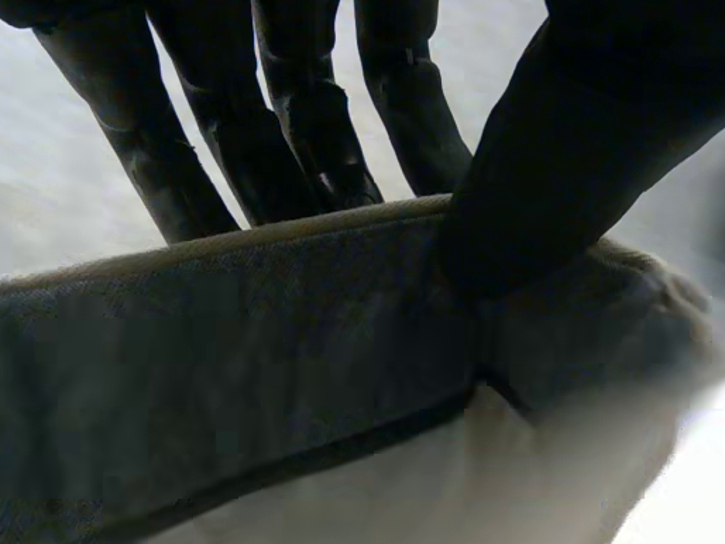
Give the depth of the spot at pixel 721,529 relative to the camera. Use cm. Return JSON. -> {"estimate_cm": 48.7}
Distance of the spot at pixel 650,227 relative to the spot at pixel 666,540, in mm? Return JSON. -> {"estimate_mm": 572}
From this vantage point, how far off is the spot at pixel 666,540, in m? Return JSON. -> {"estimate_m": 0.522}
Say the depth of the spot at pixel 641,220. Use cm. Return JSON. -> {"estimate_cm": 93.2}
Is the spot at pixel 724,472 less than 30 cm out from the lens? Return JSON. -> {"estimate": false}
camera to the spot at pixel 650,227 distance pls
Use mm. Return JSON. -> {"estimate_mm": 938}
